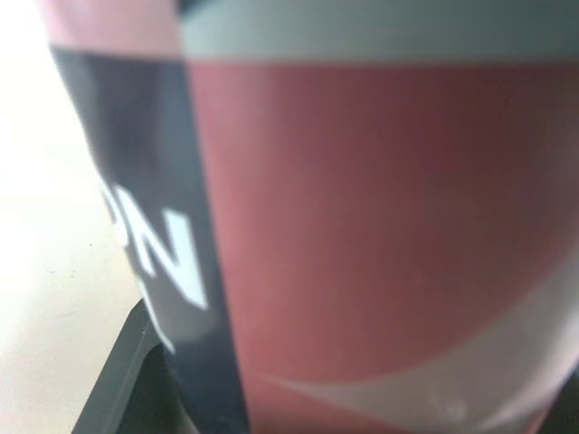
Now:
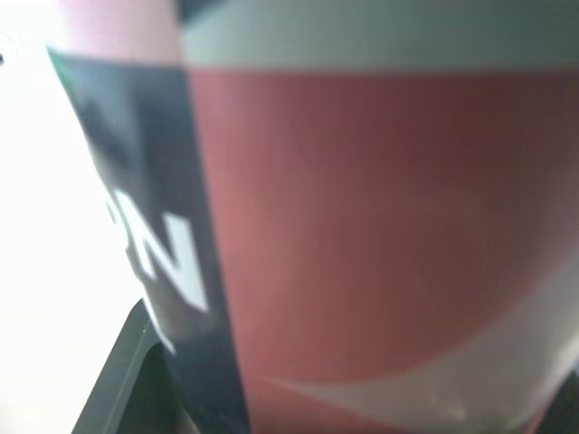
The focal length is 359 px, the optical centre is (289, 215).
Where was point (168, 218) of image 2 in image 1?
moved
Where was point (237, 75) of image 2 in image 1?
moved
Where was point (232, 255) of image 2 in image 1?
moved
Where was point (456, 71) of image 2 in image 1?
moved
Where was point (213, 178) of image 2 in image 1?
moved
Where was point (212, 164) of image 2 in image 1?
moved
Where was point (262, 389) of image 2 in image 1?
moved
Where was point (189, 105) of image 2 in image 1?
moved
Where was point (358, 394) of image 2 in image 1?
moved
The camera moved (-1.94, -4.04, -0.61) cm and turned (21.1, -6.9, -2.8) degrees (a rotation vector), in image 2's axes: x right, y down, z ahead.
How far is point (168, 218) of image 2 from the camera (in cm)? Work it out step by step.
Same point in image 1: it moved, so can't triangulate
Depth ≈ 5.5 cm
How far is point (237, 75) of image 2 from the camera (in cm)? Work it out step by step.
Same point in image 1: it moved, so can't triangulate
Depth ≈ 4.5 cm
